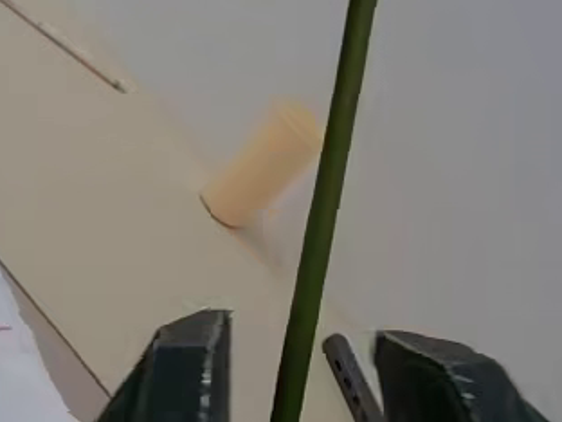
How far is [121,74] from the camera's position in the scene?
2.546ft

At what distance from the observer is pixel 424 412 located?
7.9 centimetres

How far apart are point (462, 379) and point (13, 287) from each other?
34.1cm

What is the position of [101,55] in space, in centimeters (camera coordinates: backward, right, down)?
(-77.4, -19.0, -16.4)

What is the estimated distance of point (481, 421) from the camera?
68 millimetres

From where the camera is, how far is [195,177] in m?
0.720

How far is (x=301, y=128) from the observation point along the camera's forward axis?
0.634m

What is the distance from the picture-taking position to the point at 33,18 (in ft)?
2.358

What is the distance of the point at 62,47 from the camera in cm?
73.8

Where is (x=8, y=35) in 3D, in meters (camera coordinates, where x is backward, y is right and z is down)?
(-0.656, -0.247, -0.158)

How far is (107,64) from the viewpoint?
767 millimetres

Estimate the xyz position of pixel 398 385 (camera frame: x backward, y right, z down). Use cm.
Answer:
(-8.9, 1.5, 2.2)

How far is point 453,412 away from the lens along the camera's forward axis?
7.2cm
